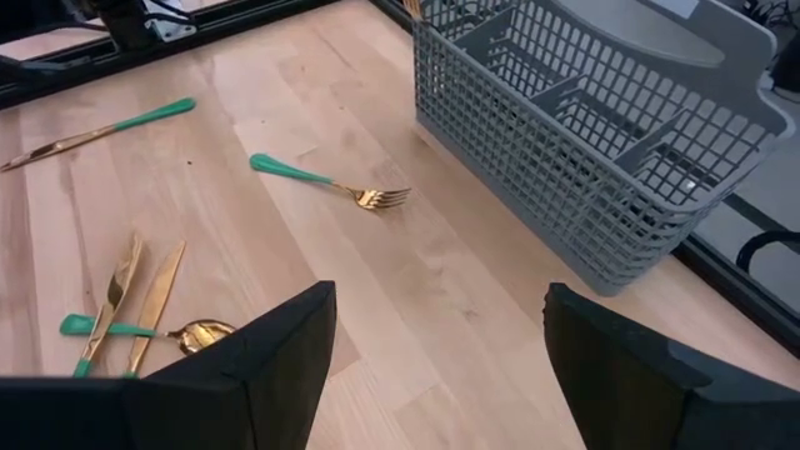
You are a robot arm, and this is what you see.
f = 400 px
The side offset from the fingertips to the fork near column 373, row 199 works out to four centimetres left.
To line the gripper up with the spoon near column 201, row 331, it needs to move nineteen centimetres left.
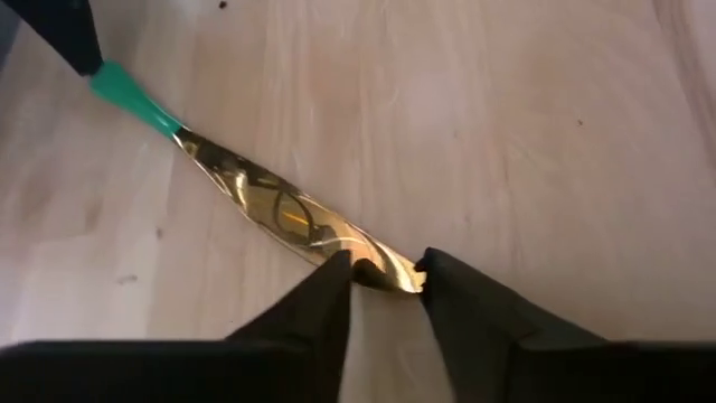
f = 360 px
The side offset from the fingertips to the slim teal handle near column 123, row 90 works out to eleven centimetres left.
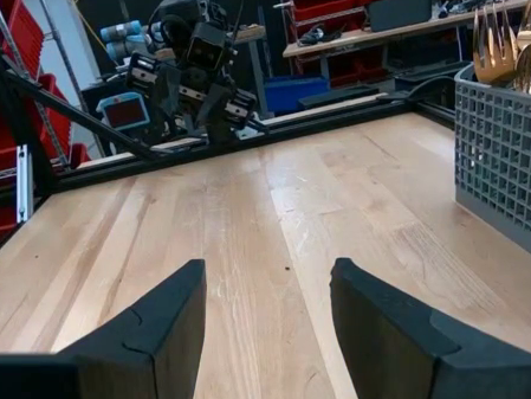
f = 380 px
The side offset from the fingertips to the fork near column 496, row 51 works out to twenty-one centimetres right.
